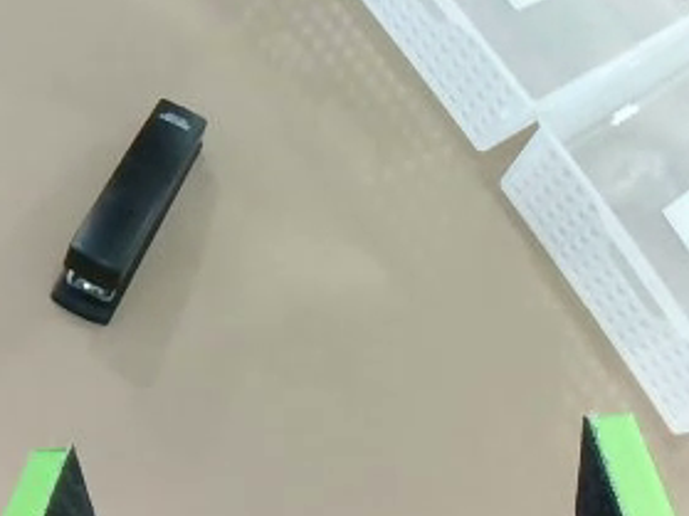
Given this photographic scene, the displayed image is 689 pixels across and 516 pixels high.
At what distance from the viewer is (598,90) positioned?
53.7cm

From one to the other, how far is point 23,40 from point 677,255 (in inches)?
17.36

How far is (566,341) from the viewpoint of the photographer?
0.527 metres

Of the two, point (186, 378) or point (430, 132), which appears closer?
point (186, 378)

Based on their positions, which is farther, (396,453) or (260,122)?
(260,122)

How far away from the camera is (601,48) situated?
24.97 inches

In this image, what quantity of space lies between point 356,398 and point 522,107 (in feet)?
0.615

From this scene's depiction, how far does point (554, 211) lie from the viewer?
516 millimetres

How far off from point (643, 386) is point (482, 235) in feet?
0.449

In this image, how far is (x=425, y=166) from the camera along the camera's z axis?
1.775ft

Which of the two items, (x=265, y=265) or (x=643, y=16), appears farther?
(x=643, y=16)

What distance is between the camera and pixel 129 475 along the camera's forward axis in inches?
16.34

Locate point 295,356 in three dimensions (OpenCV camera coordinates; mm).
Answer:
(-25, 52, 466)

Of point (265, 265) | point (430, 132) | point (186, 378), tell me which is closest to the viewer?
point (186, 378)

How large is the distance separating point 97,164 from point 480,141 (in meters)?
0.235

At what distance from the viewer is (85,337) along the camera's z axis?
1.420 ft

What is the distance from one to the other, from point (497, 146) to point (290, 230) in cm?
15.6

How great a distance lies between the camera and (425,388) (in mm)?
485

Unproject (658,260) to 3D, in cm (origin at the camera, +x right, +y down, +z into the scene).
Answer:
(21.0, 0.3, 57.5)

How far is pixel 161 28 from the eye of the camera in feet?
1.691

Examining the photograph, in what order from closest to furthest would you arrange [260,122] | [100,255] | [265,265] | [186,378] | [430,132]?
[100,255]
[186,378]
[265,265]
[260,122]
[430,132]

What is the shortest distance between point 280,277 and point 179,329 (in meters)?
0.064

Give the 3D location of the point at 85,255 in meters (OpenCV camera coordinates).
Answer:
(-0.117, 0.000, 0.393)
